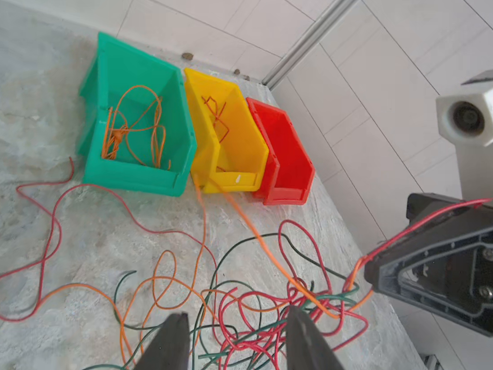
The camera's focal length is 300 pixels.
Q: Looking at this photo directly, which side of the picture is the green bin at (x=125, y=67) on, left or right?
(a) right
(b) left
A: (b) left
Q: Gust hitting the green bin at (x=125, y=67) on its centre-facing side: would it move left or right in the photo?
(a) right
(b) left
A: (b) left
